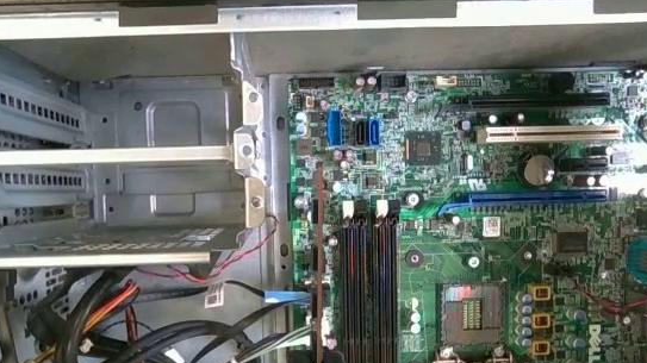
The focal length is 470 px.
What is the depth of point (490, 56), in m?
0.277
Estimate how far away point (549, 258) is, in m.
0.310
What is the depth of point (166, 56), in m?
0.251
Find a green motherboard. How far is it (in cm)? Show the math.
Position in the image: (486, 198)
Edges: (294, 254), (627, 251)
Span in pixels = sqrt((627 - 294)^2 + (254 - 251)^2) = 333 px
Real span: about 22.2 cm
Depth = focal length * real span / span in pixels = 470 * 22.2 / 333 = 31.3 cm
